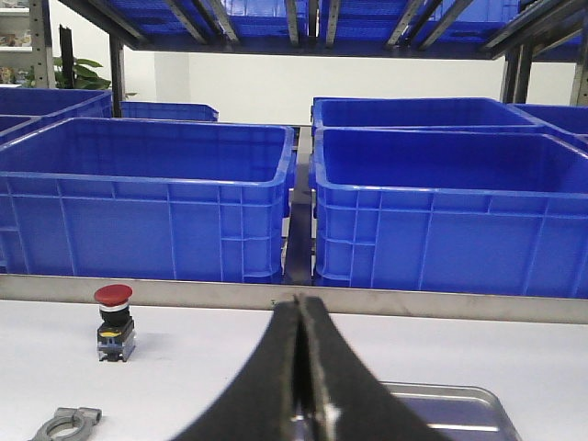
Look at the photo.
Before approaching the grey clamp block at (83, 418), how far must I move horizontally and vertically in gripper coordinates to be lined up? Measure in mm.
182 mm to the left and 232 mm down
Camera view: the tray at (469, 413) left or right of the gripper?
right
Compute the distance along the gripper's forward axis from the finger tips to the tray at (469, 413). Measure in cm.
22.9 cm
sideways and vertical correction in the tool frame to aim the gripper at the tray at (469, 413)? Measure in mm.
158 mm to the right and 250 mm down
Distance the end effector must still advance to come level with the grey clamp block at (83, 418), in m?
0.203 m
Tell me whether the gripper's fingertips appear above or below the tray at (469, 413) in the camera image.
above
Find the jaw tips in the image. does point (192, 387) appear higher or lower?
lower
